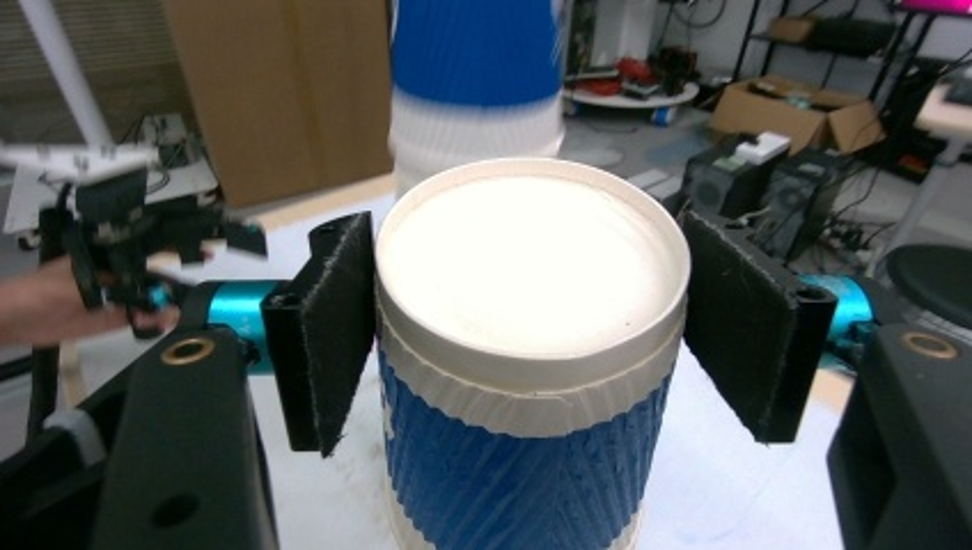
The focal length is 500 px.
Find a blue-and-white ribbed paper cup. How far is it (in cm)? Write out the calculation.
Position in the image: (530, 253)
Opposite edges: (382, 351), (676, 355)
Apparent size = √((676 − 382)² + (355 − 351)²) = 294 px
True size ≈ 5.2 cm
Depth = focal length × true size / apparent size = 500 × 5.2 / 294 = 8.8 cm
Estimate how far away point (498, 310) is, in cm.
8.4
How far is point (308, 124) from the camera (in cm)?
201.7
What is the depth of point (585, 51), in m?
3.071
